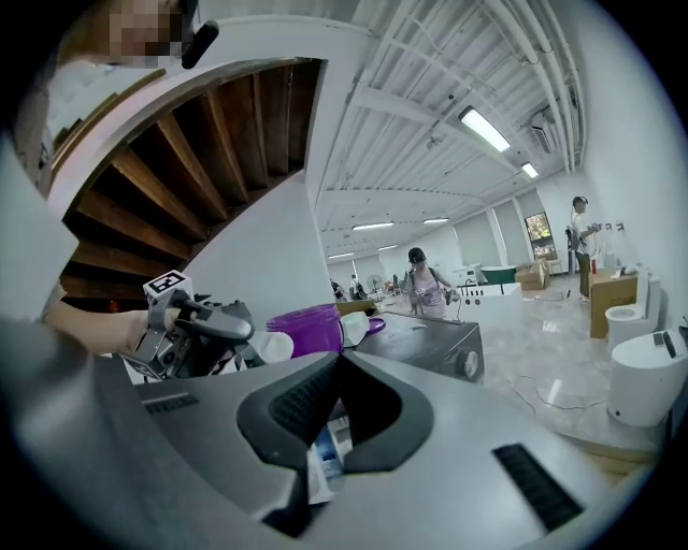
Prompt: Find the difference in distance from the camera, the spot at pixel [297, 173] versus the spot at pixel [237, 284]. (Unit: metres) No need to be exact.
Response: 0.3 m.

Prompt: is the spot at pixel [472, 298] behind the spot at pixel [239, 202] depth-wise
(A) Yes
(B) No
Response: (A) Yes

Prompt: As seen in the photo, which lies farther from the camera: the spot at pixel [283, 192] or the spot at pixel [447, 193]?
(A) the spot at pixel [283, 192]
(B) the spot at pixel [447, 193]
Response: (B) the spot at pixel [447, 193]

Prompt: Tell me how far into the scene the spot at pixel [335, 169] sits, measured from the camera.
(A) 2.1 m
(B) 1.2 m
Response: (A) 2.1 m

